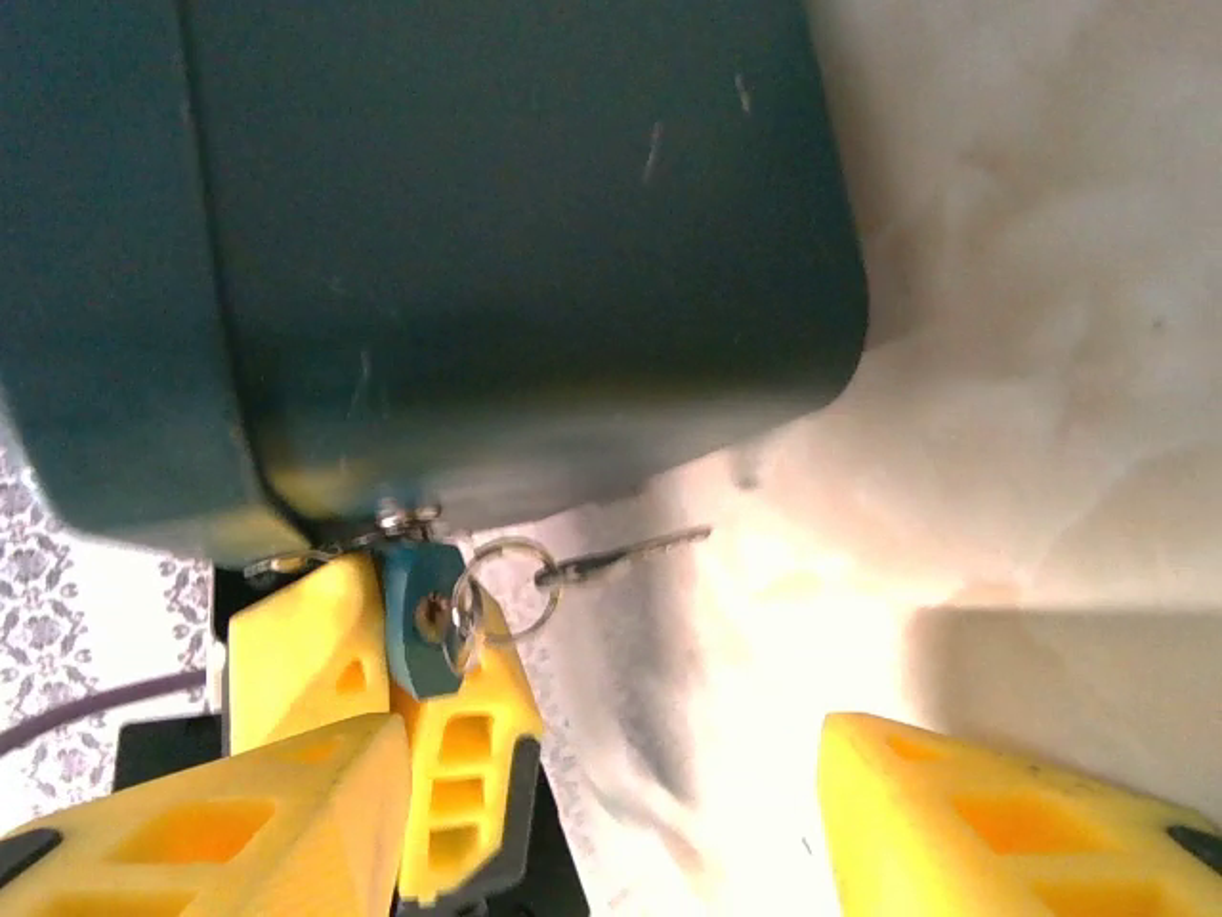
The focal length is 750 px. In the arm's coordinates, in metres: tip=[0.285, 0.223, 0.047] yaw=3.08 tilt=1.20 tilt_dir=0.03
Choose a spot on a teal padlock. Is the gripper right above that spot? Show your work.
Teal padlock: pixel (424, 608)
Going straight down, the gripper lands at: (861, 667)
Offset right in the image ≈ -0.042 m
Offset up in the image ≈ -0.005 m, ignoring height (the point only appears above the landing spot because of the viewpoint)
Image right, in the arm's axes = (cos(yaw), sin(yaw)) = (cos(3.08), sin(3.08)) = (-0.998, 0.062)
Image up, in the arm's axes = (-sin(yaw), cos(yaw)) = (-0.062, -0.998)
Move = offset right × image right + offset up × image up = -0.042 × (-0.998, 0.062) + (-0.005) × (-0.062, -0.998) = (0.042, 0.002) m
New position = tip + move = (0.285, 0.223) + (0.042, 0.002) = (0.327, 0.225) m
Length of the move = √(0.042² + 0.002²) = 0.042 m
Lined up (within 0.02 m)? 0.042 ≥ 0.02, so no
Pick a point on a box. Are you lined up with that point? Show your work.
Box: pixel (516, 230)
Going straight down, the gripper lands at: (861, 667)
Offset right in the image ≈ -0.007 m
Offset up in the image ≈ 0.063 m
Image right, in the arm's axes = (cos(yaw), sin(yaw)) = (cos(3.08), sin(3.08)) = (-0.998, 0.062)
Image up, in the arm's axes = (-sin(yaw), cos(yaw)) = (-0.062, -0.998)
Move = offset right × image right + offset up × image up = -0.007 × (-0.998, 0.062) + 0.063 × (-0.062, -0.998) = (0.003, -0.063) m
New position = tip + move = (0.285, 0.223) + (0.003, -0.063) = (0.288, 0.160) m
Length of the move = √(0.003² + (-0.063)²) = 0.063 m
Lined up (within 0.02 m)? 0.063 ≥ 0.02, so no
